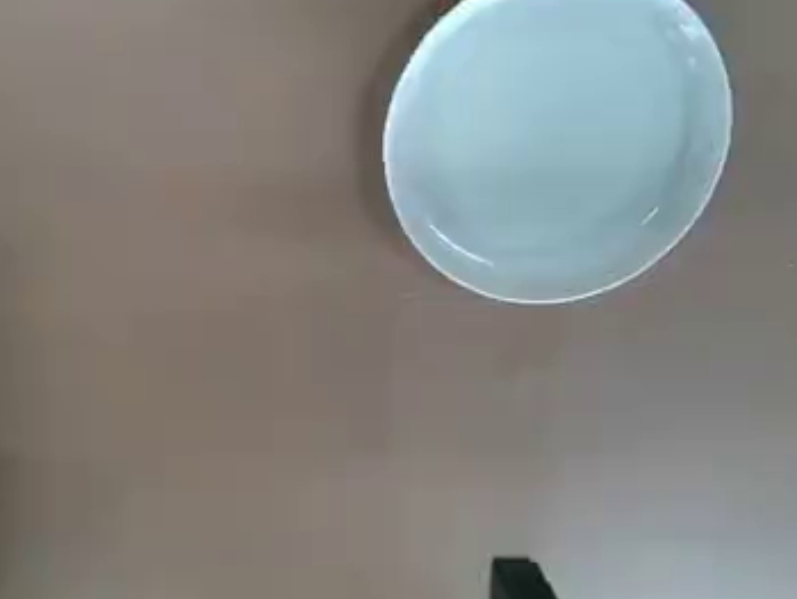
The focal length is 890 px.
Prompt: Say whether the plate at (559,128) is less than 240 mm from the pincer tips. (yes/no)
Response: No.

